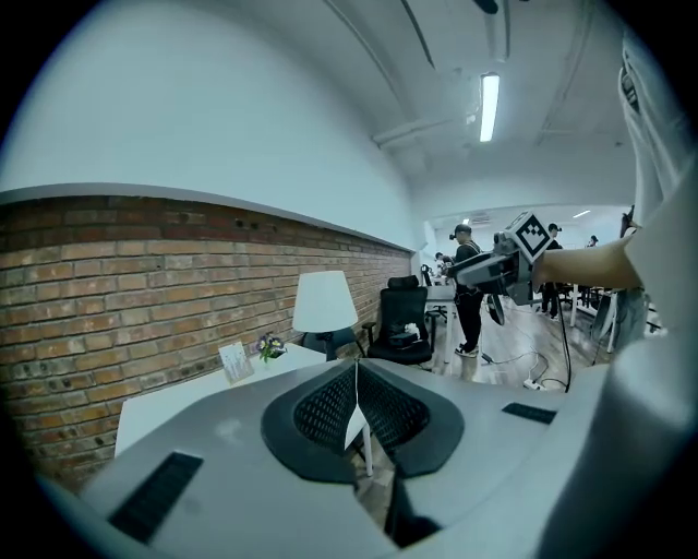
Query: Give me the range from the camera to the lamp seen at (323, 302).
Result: 46.4 cm
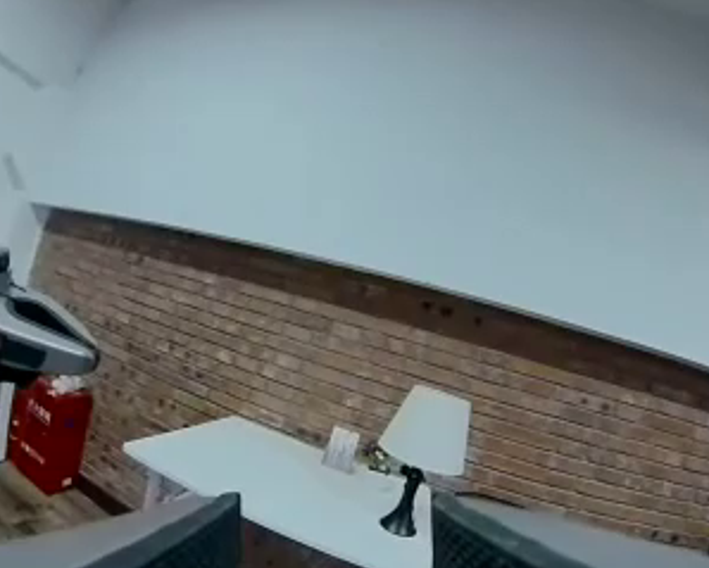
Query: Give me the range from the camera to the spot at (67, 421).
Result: 137.7 cm
